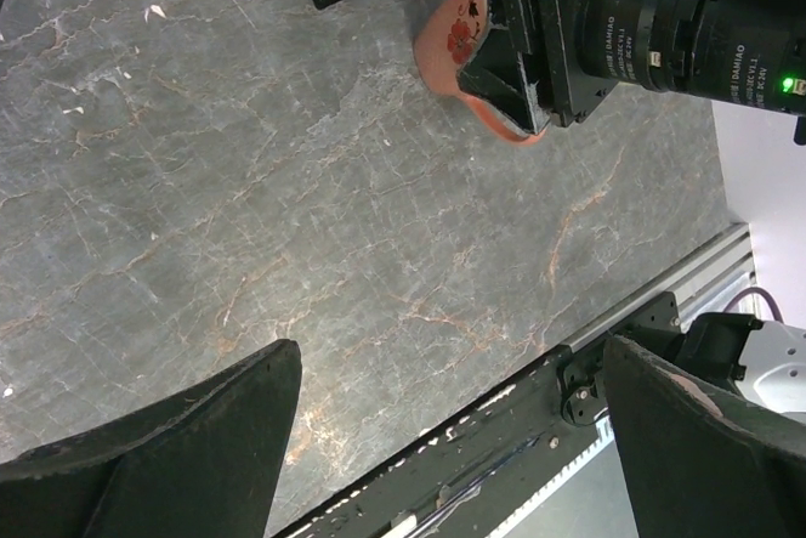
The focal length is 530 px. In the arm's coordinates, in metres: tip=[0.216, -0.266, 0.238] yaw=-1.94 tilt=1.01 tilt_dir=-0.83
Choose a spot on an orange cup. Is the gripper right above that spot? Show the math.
Orange cup: pixel (453, 34)
Where the gripper would land: (244, 308)
Gap right in the picture: about 0.122 m
Gap up in the picture: about 0.183 m
Picture right, in the arm's axes = (cos(yaw), sin(yaw)) = (cos(-1.94), sin(-1.94)) = (-0.361, -0.933)
Picture up, in the arm's axes = (-sin(yaw), cos(yaw)) = (0.933, -0.361)
Move = gap right * picture right + gap up * picture up = 0.122 * (-0.361, -0.933) + 0.183 * (0.933, -0.361) = (0.127, -0.180) m
Target = tip + move = (0.216, -0.266) + (0.127, -0.180) = (0.343, -0.446) m
Distance to move = sqrt(0.127^2 + (-0.180)^2) = 0.220 m
Lined up (within 0.02 m)? 0.220 >= 0.02, so no
